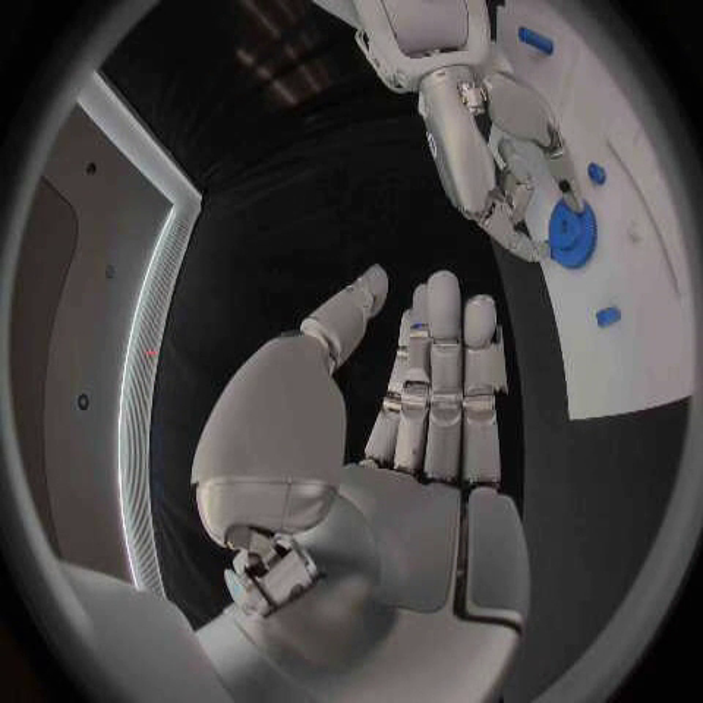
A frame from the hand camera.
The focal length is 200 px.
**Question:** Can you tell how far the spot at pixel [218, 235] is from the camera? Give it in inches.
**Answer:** Around 39.1 in.

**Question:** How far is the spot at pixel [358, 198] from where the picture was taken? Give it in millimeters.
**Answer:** Close to 743 mm.

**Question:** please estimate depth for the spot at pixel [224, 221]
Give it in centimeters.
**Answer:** About 101.7 cm from the camera.

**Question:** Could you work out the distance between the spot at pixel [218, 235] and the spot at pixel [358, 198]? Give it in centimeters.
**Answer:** approx 89.5 cm

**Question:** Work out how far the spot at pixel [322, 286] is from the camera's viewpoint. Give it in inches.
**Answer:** I'd say 26.7 in.

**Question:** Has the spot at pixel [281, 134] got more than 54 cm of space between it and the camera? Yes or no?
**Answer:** Yes.

